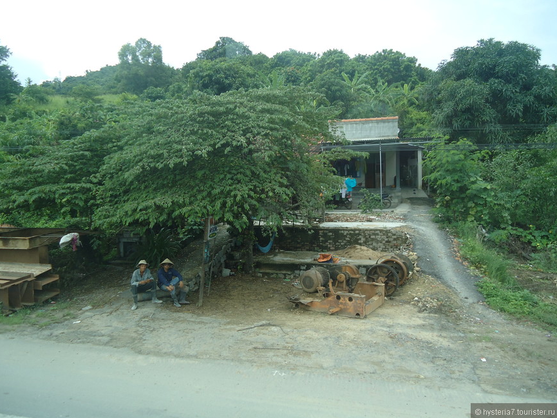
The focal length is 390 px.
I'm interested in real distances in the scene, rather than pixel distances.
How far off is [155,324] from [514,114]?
2144 centimetres

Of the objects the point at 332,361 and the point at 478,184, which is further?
the point at 478,184

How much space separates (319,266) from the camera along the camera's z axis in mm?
12168

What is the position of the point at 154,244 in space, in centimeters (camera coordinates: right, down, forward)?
(-396, 113, 1256)

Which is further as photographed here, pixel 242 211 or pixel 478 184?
pixel 478 184

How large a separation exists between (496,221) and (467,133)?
25.6 ft

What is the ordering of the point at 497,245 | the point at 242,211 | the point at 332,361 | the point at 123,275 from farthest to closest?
the point at 497,245, the point at 123,275, the point at 242,211, the point at 332,361

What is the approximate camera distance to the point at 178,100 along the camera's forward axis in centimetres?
1063

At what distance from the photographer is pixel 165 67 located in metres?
43.0

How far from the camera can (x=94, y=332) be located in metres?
7.85

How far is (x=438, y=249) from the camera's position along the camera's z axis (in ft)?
42.6

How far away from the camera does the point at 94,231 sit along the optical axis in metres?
11.9

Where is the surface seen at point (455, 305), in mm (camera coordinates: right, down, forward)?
(4124, 2250, 9134)

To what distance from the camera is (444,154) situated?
52.2 feet

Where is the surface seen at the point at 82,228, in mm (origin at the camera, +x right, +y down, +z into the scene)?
(-6163, 627, 12316)

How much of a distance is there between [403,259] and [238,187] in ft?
17.3

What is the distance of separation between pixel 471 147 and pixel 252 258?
1015cm

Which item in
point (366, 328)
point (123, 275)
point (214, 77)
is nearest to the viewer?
point (366, 328)

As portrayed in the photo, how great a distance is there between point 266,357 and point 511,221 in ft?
43.9

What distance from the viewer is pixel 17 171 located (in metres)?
10.6

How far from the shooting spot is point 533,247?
15.3 metres

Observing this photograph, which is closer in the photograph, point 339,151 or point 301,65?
point 339,151

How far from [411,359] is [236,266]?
7.86m
